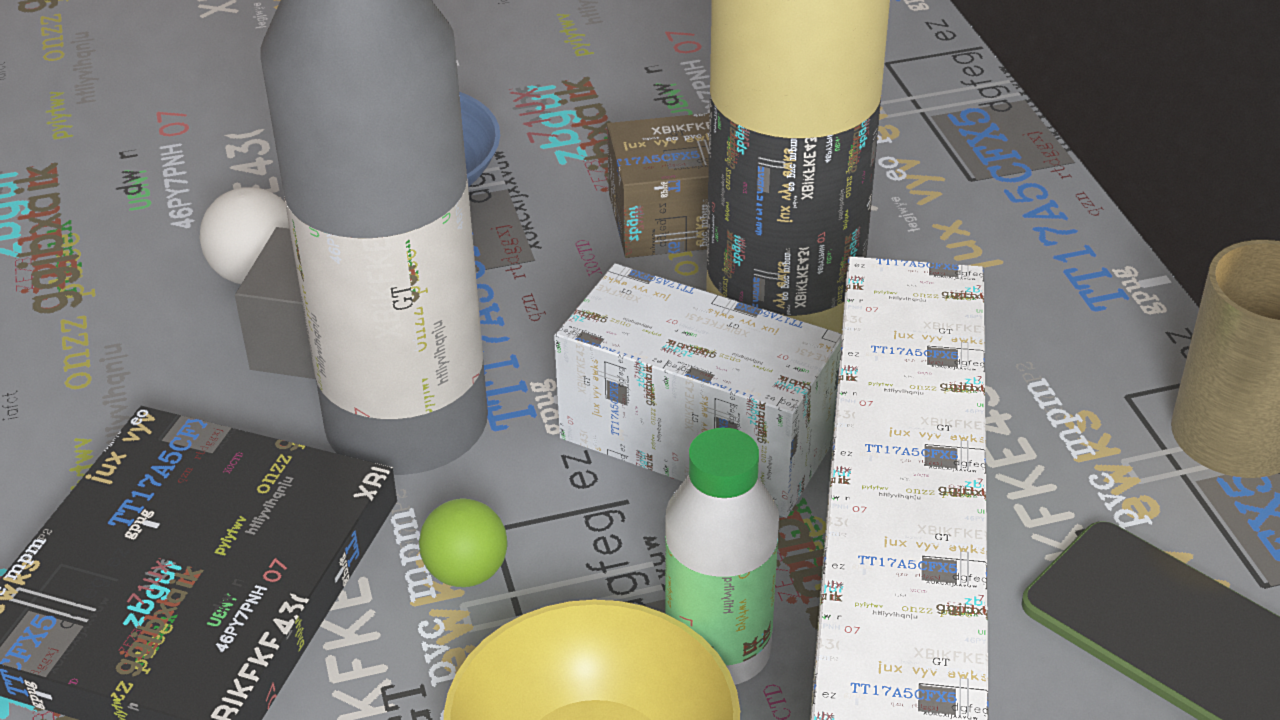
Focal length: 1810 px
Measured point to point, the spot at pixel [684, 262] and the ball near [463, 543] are 28.4 cm apart.
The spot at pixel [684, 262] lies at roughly 107.8 cm from the camera.
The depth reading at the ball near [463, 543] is 85.9 cm.
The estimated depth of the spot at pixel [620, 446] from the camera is 94.5 cm.
